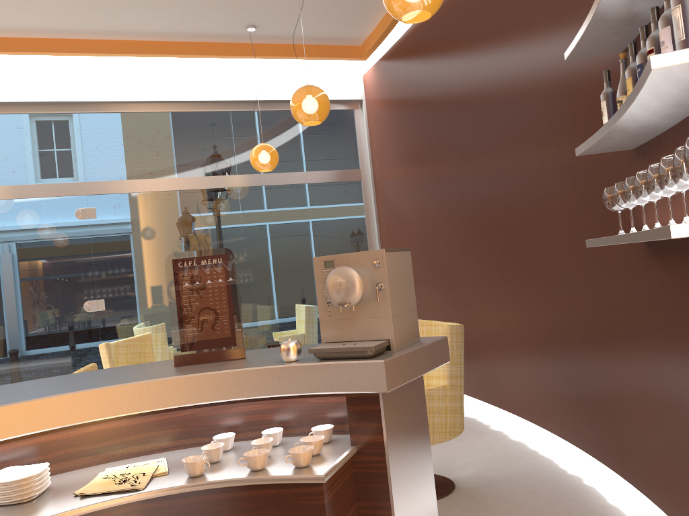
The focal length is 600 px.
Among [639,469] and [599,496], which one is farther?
[599,496]

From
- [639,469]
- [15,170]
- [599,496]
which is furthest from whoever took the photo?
[15,170]

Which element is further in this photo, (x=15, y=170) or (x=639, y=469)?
(x=15, y=170)

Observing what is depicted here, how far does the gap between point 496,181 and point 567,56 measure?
201 cm

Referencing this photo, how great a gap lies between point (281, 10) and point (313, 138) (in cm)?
176

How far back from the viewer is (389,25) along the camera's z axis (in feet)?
20.1

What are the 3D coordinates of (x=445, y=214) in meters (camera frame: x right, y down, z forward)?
(0.97, -0.42, 5.71)

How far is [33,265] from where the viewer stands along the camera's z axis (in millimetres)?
6244

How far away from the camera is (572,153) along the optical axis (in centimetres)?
348

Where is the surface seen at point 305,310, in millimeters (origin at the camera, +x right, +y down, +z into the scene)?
(-463, 632, 7145)

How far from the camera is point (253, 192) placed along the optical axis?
23.0 ft

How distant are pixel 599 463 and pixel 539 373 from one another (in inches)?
29.1

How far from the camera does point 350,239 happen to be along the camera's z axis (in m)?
7.38

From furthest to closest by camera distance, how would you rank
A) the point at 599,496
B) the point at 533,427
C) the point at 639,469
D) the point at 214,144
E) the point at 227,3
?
the point at 214,144 → the point at 227,3 → the point at 533,427 → the point at 599,496 → the point at 639,469

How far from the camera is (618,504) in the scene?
3159mm

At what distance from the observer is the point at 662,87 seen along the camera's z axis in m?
1.66

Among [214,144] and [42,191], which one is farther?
[214,144]

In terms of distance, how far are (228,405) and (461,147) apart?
3776mm

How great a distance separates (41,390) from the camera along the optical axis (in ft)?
6.29

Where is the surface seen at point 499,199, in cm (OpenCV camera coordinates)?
(121, -46, 467)

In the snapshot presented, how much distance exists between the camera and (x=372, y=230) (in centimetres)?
746

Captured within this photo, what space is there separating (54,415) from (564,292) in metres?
3.04

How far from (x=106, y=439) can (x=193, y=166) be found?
5.17 meters
